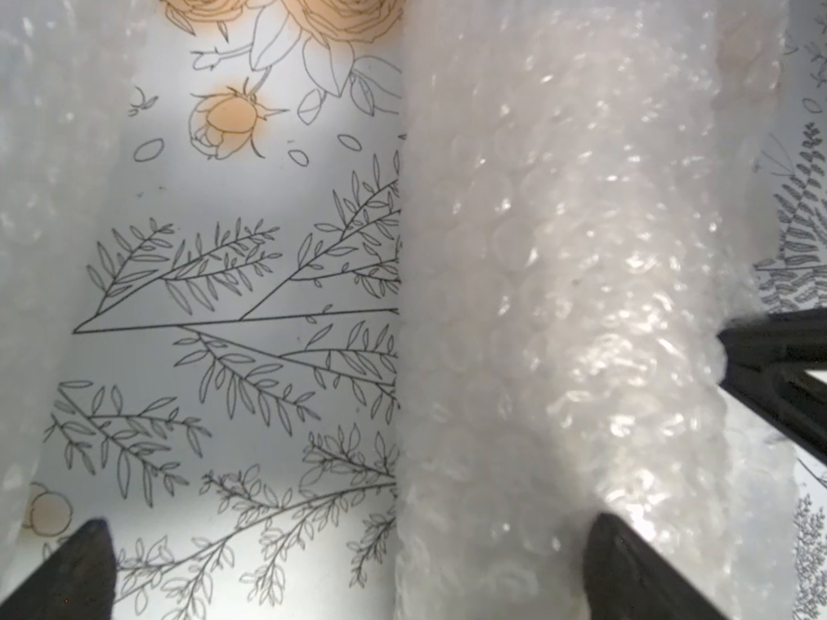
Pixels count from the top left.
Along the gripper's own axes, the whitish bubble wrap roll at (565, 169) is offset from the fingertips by 1.8 in to the right, 1.9 in up and 1.6 in forward.
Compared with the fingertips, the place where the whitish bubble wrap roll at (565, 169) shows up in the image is higher.
